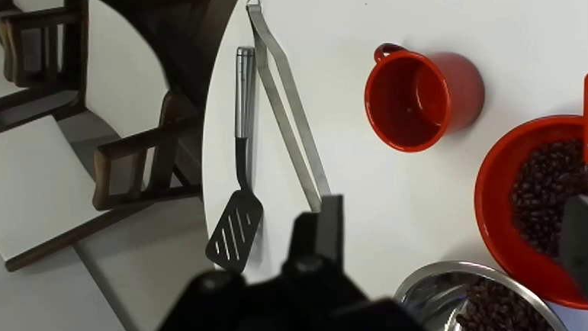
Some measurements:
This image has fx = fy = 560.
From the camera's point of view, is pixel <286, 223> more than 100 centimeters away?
No
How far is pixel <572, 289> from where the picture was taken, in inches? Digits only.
19.4
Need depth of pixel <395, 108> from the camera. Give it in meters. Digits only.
0.557
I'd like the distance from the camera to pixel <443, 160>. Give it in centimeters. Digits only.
58.3
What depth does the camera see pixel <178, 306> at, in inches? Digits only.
4.3
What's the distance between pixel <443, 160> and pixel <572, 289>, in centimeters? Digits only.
17.8
